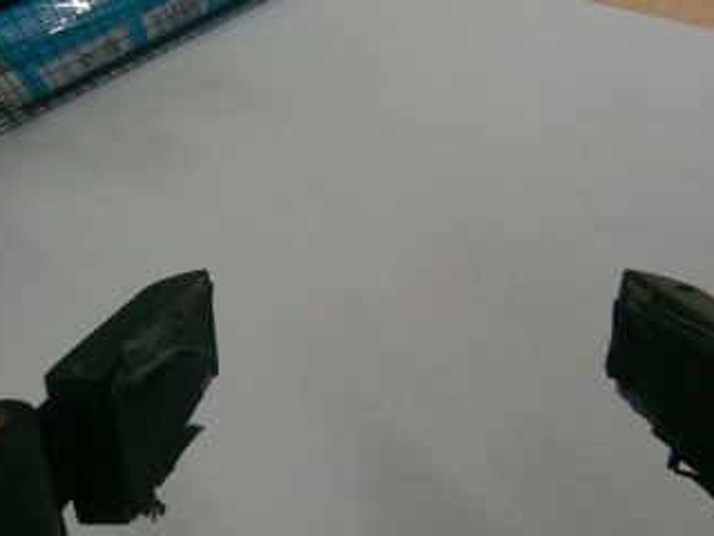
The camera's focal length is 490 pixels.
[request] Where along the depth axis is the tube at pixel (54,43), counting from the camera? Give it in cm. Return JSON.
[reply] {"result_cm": 37.9}
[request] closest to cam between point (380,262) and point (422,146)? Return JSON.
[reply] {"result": "point (380,262)"}
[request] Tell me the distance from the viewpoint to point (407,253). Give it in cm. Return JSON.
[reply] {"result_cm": 24.1}
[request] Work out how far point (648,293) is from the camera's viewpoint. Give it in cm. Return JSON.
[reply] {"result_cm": 8.3}
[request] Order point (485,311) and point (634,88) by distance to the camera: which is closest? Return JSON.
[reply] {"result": "point (485,311)"}
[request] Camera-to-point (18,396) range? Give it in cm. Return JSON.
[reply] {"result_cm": 22.2}
